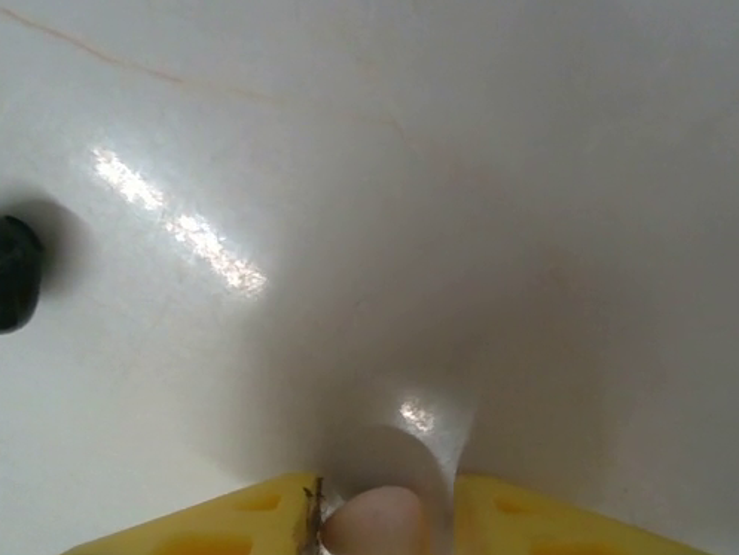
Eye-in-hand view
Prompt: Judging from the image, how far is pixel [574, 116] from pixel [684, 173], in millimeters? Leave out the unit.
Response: 15

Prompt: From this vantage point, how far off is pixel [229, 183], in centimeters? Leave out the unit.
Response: 8

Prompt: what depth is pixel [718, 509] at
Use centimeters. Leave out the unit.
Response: 8

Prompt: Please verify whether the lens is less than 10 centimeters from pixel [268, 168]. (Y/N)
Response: Y

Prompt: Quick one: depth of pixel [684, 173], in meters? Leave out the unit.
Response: 0.07

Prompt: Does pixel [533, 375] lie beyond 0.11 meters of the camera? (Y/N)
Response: N

